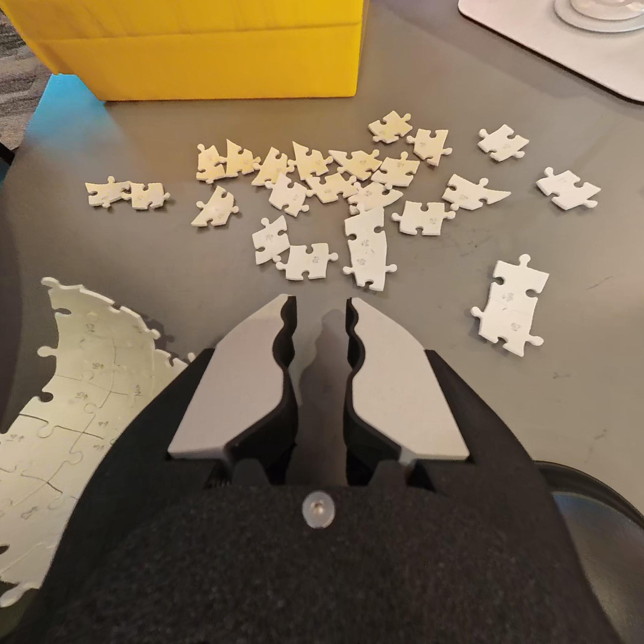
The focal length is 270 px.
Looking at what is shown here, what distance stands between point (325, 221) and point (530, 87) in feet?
0.705

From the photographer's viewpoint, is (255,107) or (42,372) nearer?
(42,372)

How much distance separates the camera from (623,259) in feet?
0.542

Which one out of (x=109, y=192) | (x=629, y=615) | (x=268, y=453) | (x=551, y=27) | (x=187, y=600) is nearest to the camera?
(x=187, y=600)

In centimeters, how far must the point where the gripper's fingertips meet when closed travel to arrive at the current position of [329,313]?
3.0

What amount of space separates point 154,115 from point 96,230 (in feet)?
0.452

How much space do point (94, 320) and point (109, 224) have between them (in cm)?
11.9

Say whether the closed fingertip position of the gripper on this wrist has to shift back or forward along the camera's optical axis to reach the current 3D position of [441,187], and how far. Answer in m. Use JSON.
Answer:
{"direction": "forward", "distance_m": 0.056}

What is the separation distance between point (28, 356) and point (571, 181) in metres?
0.387

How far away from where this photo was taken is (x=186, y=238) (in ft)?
0.670

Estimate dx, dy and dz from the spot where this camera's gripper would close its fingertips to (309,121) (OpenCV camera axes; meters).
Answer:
(-0.011, -0.166, 0.096)

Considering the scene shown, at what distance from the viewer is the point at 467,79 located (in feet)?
0.783

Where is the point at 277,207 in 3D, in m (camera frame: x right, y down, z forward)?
(-0.034, -0.087, 0.205)

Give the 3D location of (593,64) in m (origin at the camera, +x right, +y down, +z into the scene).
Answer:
(0.225, -0.213, 0.224)

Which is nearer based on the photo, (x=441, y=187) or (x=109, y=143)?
(x=441, y=187)

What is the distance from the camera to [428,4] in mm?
288

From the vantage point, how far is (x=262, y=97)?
9.98 inches

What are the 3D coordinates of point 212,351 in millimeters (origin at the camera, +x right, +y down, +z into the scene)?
(-37, 10, 91)

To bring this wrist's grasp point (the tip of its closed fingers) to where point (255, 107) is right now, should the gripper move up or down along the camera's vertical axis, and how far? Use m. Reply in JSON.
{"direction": "up", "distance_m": 0.190}

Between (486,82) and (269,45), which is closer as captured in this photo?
(269,45)

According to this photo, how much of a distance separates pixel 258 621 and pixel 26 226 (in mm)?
324

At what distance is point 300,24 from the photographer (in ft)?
0.654

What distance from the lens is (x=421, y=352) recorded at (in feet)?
0.300

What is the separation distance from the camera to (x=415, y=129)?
223mm

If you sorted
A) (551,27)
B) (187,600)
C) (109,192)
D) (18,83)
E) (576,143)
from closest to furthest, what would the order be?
(187,600) → (576,143) → (109,192) → (551,27) → (18,83)

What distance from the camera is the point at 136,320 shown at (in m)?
0.140

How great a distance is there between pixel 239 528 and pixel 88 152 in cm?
34.8
